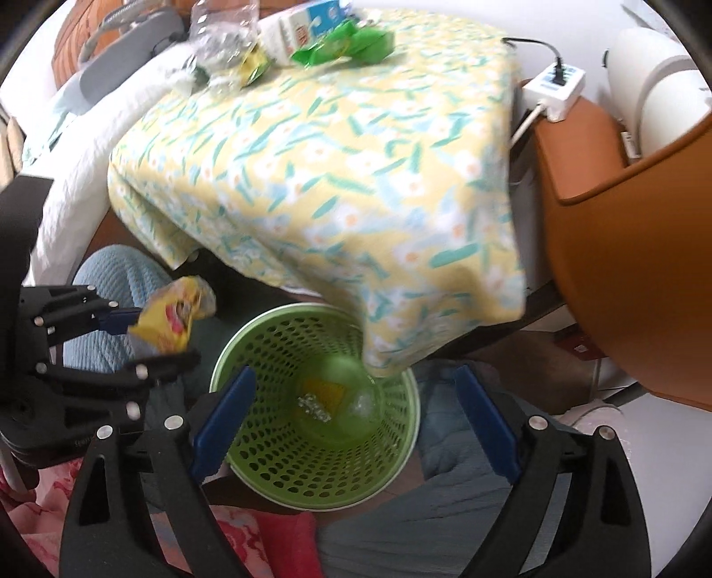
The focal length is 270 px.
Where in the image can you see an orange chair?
(623, 275)

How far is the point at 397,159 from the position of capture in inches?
5.41

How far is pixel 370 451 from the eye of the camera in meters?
0.398

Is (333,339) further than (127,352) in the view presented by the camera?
Yes

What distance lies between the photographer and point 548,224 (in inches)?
8.17

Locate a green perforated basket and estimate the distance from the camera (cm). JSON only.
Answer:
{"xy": [267, 445], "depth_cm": 37.7}

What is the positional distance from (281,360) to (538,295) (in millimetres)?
402

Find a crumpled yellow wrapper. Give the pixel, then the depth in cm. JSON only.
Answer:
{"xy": [174, 320], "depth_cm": 14.8}

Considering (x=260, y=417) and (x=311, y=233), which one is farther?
(x=260, y=417)

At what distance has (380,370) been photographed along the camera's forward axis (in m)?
0.258

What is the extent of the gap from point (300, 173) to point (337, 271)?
0.072m

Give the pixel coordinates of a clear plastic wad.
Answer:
(365, 400)

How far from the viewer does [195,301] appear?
17.1 centimetres

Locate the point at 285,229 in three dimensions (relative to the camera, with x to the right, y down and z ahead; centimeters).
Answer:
(-4.2, -3.9, 16.2)

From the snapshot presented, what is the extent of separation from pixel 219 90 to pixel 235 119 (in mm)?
60

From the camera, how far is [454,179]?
5.11 inches

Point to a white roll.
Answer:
(650, 76)

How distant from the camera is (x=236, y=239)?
0.807 feet

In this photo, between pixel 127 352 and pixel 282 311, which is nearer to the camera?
pixel 127 352

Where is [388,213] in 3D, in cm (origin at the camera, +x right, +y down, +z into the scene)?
(1.6, -3.8, 12.8)

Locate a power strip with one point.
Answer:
(553, 89)

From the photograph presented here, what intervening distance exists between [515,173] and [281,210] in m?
0.627

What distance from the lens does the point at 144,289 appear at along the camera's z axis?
24.4 cm
